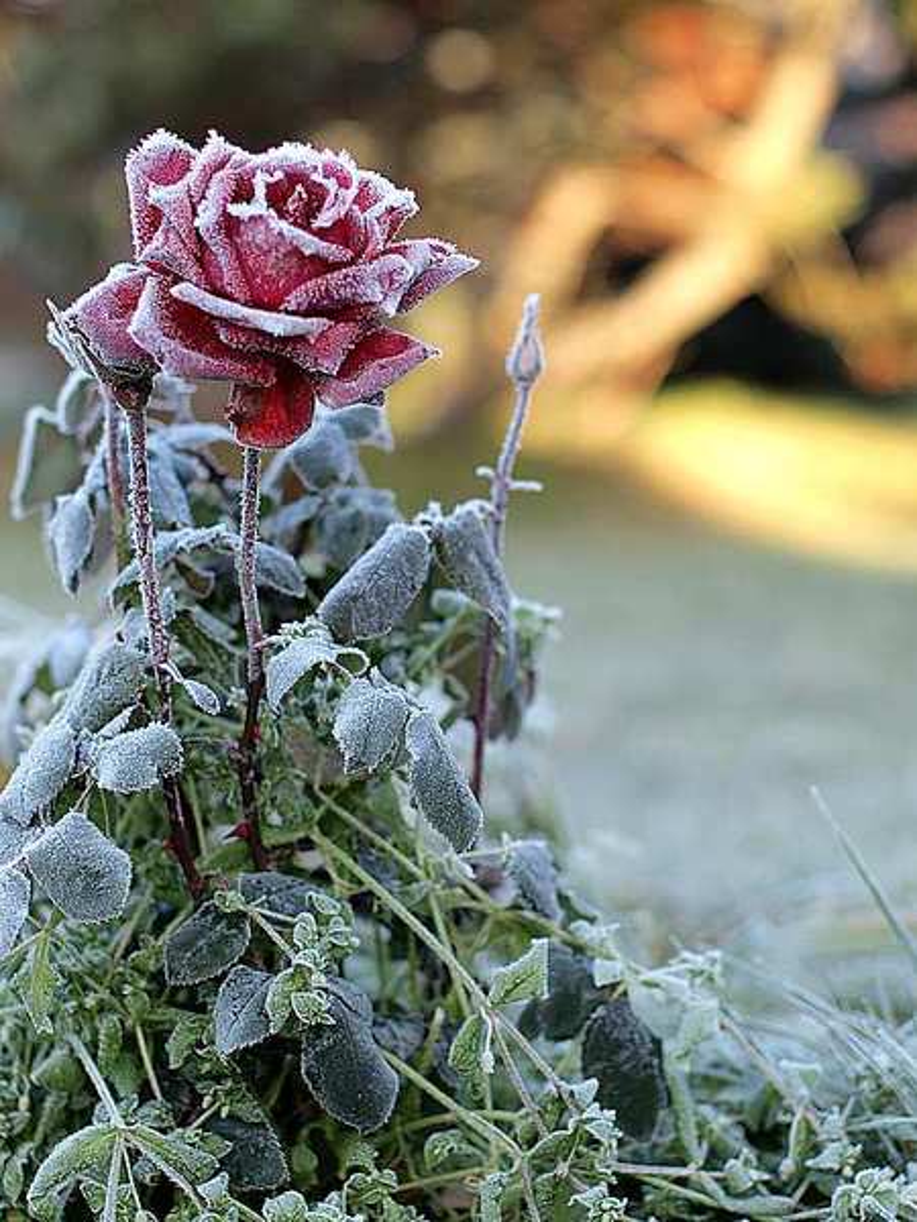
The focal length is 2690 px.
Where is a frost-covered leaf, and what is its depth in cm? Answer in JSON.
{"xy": [349, 1064], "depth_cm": 66.9}
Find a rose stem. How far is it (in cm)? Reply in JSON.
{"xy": [500, 506], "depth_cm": 77.4}
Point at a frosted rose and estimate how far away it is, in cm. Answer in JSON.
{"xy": [265, 280], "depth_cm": 59.7}
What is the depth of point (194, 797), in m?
0.758
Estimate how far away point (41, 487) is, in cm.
82.1
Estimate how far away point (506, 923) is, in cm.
75.9
